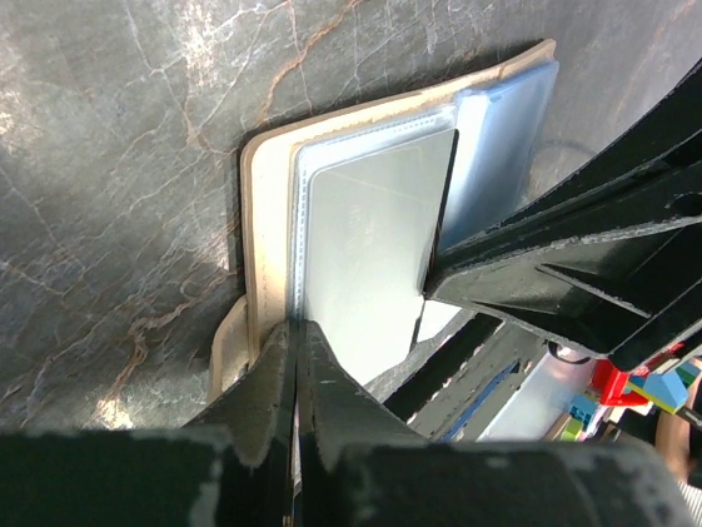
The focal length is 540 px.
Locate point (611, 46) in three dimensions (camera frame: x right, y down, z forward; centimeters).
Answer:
(12.9, -10.9, 28.2)

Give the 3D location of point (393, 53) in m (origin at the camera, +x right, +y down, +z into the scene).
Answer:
(0.011, -0.055, 0.142)

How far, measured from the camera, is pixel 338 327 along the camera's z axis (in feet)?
0.54

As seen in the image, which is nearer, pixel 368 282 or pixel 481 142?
pixel 368 282

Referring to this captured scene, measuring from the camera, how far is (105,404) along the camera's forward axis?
0.11 m

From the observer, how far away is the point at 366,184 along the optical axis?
0.476 ft

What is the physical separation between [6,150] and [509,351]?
0.35 metres

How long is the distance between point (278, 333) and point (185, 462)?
102 millimetres

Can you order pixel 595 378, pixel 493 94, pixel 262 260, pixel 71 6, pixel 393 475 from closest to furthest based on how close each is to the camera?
pixel 393 475 < pixel 71 6 < pixel 262 260 < pixel 493 94 < pixel 595 378

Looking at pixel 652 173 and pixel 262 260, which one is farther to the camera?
pixel 652 173

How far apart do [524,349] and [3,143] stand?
0.38m

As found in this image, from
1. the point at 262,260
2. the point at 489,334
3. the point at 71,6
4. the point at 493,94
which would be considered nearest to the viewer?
the point at 71,6

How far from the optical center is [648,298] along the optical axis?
19.7 centimetres

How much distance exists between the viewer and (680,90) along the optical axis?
187 mm

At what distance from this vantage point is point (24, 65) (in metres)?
0.07

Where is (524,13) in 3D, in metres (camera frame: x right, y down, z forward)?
(0.059, -0.086, 0.192)

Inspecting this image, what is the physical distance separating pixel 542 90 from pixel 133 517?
0.720 ft

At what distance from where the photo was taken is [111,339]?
0.350 feet

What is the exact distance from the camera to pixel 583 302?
0.21 m

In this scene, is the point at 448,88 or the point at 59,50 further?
the point at 448,88

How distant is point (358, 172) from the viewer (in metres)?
0.14

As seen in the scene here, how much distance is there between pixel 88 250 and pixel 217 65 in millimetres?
42
